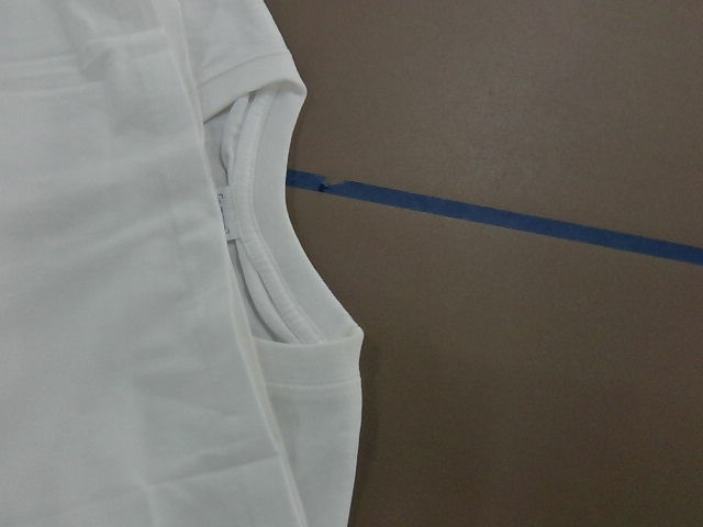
Camera-wise, the surface at x=460, y=422 or the surface at x=490, y=130, which is closer?
The surface at x=460, y=422 is closer.
Checking: how far is the surface at x=378, y=153 from my camera right now?
Around 28.7 cm.
distance camera the surface at x=95, y=143
The surface at x=95, y=143 sits about 27.5 cm away.
Give the depth of the surface at x=676, y=326 relative to the camera.
Estimated at 27.0 cm.
How far into the scene is the surface at x=439, y=47, counting from the camera?
Around 30.8 cm.
Please report the distance between the lens and the surface at x=196, y=181.
Roughly 27.2 cm.
What is the direct line distance between the surface at x=196, y=181 and the surface at x=378, y=153?
Roughly 10.1 cm.
